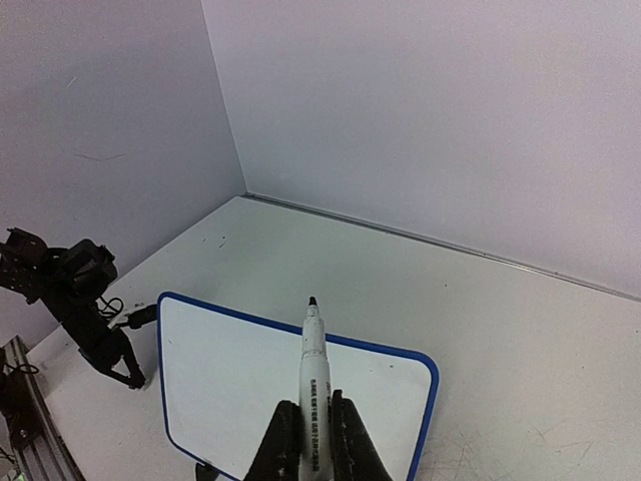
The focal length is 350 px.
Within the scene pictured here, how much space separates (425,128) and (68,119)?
2.313 feet

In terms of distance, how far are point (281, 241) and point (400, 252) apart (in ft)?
0.84

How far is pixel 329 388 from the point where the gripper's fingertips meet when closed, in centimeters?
0.8

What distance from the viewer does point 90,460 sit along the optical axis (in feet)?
1.18

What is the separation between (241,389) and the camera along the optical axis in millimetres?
308

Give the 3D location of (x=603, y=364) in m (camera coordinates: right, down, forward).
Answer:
(0.427, 0.181, 0.361)

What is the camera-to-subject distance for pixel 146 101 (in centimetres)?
68.9

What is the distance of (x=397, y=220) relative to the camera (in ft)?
2.42

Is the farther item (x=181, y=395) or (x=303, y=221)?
(x=303, y=221)

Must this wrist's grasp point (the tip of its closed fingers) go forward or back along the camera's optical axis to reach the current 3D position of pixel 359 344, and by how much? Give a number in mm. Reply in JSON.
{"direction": "forward", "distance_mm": 164}

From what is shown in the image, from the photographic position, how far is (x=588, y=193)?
44.0 centimetres

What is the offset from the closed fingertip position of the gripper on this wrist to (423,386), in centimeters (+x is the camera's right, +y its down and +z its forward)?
(8.0, 5.7, 14.1)

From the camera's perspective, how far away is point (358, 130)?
67.2 cm

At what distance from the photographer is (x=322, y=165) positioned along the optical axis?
78.6 cm

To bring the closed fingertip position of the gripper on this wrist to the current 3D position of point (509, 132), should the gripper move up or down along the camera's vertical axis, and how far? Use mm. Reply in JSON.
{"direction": "up", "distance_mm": 229}

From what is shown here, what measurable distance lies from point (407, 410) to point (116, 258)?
73.5 cm

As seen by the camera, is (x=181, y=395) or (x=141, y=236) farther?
(x=141, y=236)

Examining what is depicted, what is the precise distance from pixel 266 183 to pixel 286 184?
0.08 m

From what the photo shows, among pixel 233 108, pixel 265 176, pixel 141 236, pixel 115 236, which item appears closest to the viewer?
pixel 115 236

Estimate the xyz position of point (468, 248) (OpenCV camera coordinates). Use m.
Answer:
(0.314, 0.013, 0.654)

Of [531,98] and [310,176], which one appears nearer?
[531,98]

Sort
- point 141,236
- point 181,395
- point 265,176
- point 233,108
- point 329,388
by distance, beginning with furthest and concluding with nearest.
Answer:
point 265,176
point 233,108
point 141,236
point 181,395
point 329,388

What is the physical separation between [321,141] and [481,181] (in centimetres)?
35.7

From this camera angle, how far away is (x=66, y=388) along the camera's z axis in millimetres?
469

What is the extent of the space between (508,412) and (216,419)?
0.35 m

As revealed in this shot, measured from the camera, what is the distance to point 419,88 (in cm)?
54.2

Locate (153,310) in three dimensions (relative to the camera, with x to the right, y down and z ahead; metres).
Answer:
(-0.250, 0.108, 0.495)
